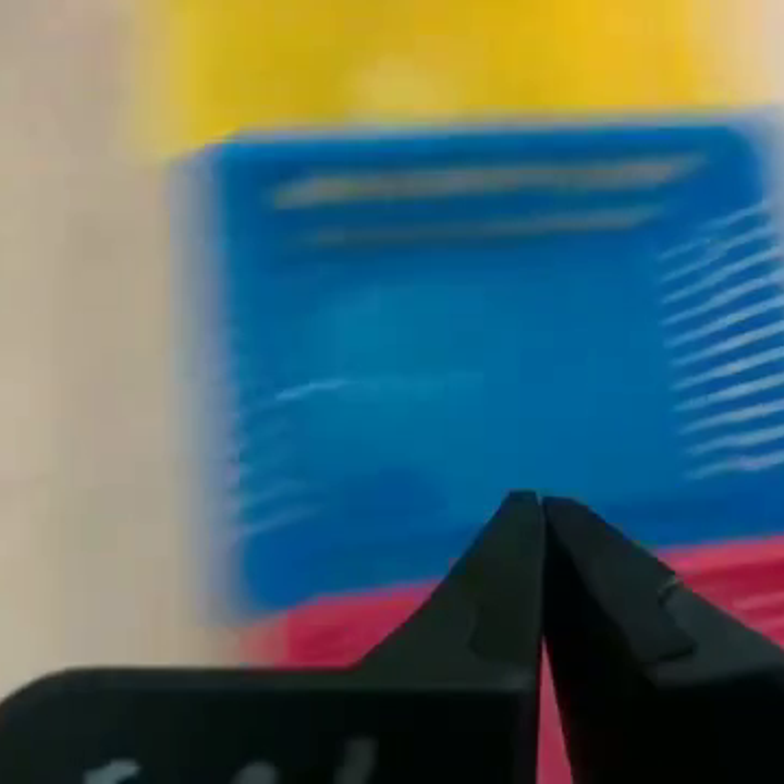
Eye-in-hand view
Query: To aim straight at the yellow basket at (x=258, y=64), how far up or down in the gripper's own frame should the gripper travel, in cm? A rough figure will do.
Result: 8 cm up
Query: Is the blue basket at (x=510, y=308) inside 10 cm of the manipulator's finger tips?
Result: no
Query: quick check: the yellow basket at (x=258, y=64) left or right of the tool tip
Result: left
